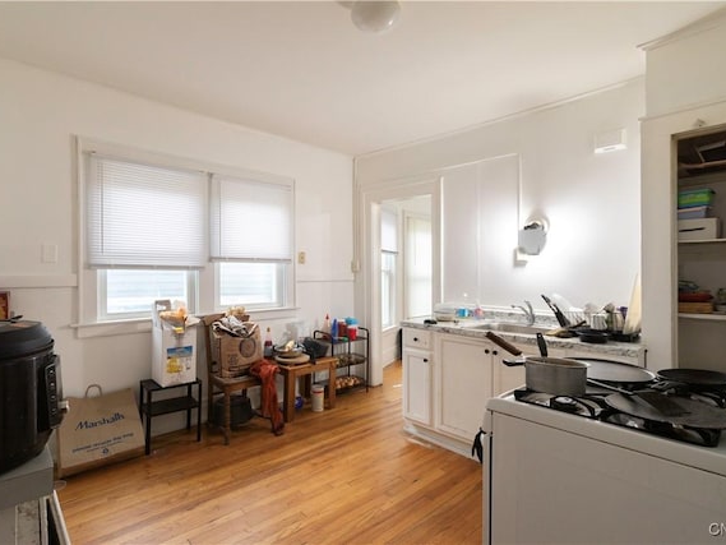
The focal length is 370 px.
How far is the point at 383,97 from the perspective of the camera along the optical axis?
2.86m

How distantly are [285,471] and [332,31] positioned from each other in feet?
8.85

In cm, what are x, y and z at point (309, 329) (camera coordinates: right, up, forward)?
(-58, -62, 400)

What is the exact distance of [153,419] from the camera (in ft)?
9.50

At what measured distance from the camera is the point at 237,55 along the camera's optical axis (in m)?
2.26

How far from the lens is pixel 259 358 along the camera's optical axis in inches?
124

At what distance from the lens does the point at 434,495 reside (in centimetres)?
223

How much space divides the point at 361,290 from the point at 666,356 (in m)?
2.83

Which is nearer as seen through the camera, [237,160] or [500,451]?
[500,451]

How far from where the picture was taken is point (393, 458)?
8.69 ft

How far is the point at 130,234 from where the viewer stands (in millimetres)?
2790

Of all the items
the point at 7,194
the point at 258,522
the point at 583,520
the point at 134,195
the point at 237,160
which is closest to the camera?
the point at 583,520

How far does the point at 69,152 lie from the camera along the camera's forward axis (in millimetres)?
2538

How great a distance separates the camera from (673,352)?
211 centimetres

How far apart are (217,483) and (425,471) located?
1337mm

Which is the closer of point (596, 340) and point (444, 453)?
point (596, 340)

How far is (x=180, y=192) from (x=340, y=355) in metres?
2.31

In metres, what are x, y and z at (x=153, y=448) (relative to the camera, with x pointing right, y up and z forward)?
(-1.54, -1.30, 2.70)

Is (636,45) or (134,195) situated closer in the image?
(636,45)

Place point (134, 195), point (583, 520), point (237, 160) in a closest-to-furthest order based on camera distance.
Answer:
1. point (583, 520)
2. point (134, 195)
3. point (237, 160)

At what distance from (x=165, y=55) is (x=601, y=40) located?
8.44 ft

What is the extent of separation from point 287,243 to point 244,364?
4.29ft

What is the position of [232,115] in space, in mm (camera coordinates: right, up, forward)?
(-1119, 1346, 3170)
